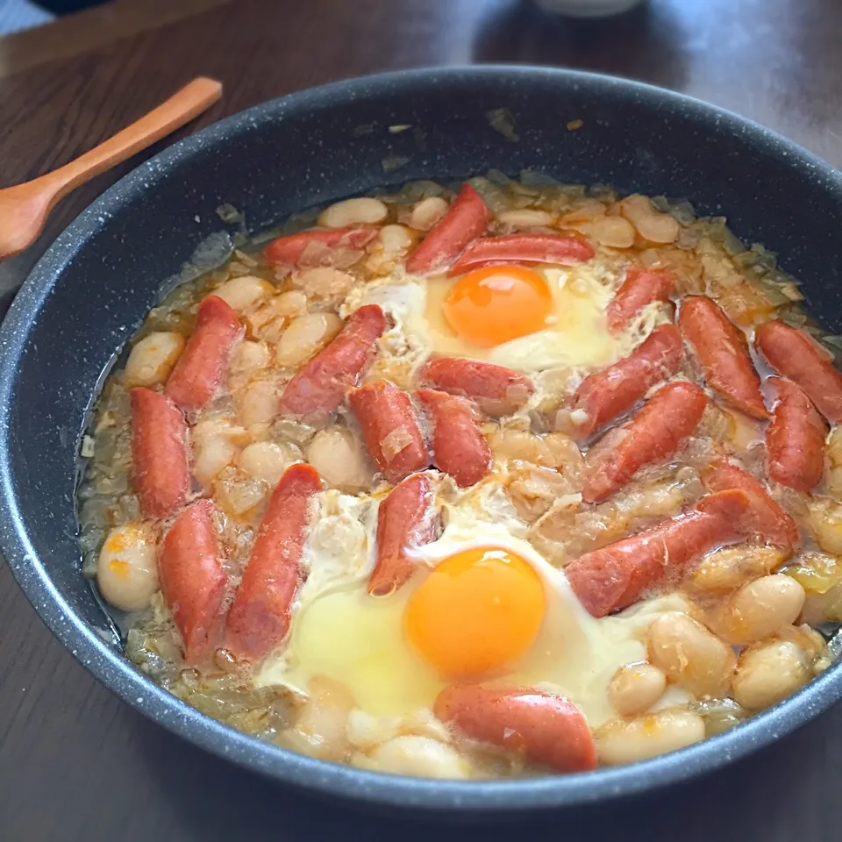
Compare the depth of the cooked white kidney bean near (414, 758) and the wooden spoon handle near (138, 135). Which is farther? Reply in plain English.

the wooden spoon handle

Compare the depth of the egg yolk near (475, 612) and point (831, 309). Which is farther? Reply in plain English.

point (831, 309)

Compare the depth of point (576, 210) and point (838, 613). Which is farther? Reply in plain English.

point (576, 210)

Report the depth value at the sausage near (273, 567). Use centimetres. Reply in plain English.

Roughly 40.9 centimeters from the viewpoint.

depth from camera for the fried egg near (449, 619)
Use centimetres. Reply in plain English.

About 40.0 centimeters.

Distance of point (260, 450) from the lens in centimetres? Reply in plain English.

It's about 44.7 centimeters away.

